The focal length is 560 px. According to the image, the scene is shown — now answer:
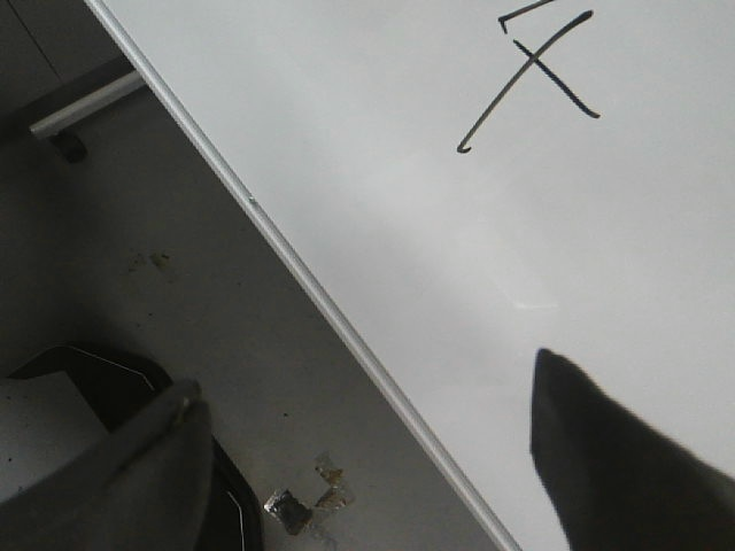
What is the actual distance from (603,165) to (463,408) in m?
0.183

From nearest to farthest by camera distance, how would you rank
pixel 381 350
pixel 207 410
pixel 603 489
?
pixel 603 489 < pixel 207 410 < pixel 381 350

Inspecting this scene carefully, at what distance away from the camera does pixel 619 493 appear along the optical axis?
82 millimetres

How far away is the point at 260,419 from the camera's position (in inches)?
39.08

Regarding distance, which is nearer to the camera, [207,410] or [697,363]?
[207,410]

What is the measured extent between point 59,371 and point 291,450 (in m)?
0.390

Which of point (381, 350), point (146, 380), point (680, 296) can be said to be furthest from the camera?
point (146, 380)

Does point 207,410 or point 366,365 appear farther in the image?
point 366,365

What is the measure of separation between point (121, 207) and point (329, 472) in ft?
2.057

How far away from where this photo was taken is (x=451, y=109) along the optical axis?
0.311 meters

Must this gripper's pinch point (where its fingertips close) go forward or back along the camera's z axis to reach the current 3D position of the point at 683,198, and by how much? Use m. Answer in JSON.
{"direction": "forward", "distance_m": 0.136}

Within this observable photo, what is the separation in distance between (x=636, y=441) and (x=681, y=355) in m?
0.221

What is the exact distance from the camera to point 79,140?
1.105 metres

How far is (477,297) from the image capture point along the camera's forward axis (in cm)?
33.9

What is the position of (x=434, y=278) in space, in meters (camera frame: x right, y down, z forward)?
(0.040, 0.010, 0.355)

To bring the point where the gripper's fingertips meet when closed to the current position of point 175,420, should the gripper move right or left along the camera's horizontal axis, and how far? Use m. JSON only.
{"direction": "left", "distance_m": 0.034}

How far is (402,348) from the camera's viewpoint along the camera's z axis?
0.391 meters

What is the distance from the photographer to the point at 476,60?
294 mm

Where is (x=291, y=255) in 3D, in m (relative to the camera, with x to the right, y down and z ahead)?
(-0.062, -0.006, 0.430)

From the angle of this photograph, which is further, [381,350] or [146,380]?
[146,380]

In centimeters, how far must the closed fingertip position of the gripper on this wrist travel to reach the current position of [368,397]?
92.6

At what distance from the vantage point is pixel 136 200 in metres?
1.085

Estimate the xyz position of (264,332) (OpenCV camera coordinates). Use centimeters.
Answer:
(-19.7, 12.8, 103.7)

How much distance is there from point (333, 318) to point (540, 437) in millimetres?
311

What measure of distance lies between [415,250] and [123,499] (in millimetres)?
289

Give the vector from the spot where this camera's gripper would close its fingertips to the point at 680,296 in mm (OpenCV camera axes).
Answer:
(145, -16, 149)

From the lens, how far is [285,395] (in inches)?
39.68
